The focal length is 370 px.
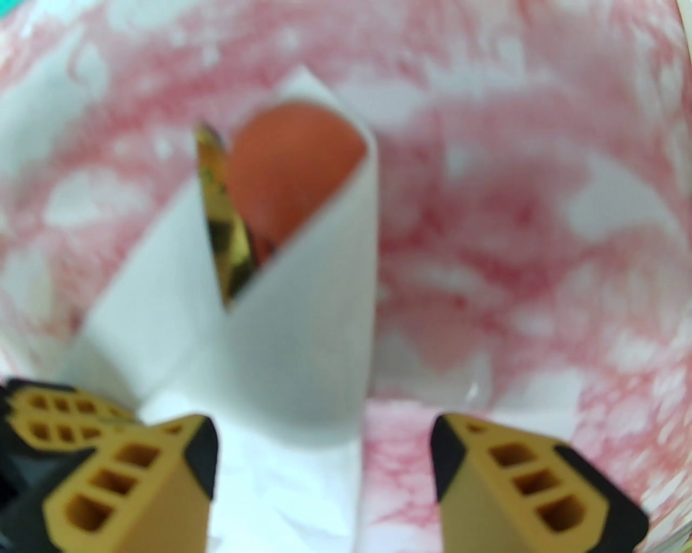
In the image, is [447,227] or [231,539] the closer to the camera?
[447,227]

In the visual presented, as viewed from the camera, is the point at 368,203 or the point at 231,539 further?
the point at 231,539

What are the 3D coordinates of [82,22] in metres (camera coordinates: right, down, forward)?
(-0.120, -0.118, 0.112)

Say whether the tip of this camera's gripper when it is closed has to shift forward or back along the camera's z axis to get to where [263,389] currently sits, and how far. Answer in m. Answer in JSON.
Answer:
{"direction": "forward", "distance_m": 0.029}

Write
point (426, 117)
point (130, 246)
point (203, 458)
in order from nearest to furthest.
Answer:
point (203, 458) < point (426, 117) < point (130, 246)

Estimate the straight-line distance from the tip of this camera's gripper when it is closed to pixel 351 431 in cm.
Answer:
3.3

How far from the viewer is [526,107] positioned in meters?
0.095

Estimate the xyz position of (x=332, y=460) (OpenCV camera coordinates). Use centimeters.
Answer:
(0.3, 7.7, 12.2)

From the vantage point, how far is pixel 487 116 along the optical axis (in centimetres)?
9.8

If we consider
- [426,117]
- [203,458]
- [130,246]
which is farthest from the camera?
[130,246]

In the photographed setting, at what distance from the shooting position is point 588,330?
0.335 feet

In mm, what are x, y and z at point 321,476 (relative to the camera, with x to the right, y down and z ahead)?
(-1, 86, 124)

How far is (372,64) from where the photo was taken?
0.101 metres

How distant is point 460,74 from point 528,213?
49 millimetres

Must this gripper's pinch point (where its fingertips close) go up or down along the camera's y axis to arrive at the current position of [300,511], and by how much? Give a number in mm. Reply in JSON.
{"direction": "down", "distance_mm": 63}

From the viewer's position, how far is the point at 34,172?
4.98 inches

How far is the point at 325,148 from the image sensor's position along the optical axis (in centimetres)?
10.4

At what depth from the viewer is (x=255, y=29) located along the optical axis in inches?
4.09

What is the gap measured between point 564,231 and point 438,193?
0.047 metres

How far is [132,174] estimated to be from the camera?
0.118m

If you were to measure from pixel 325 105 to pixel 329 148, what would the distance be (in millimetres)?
14

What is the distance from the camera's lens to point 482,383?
0.363 feet

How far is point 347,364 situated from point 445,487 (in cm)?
5.2

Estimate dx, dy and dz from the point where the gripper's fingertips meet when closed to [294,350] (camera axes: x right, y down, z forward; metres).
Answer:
(-0.012, -0.020, 0.024)

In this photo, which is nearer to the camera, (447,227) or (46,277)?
(447,227)

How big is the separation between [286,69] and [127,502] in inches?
4.87

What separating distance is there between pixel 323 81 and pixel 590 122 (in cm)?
9.5
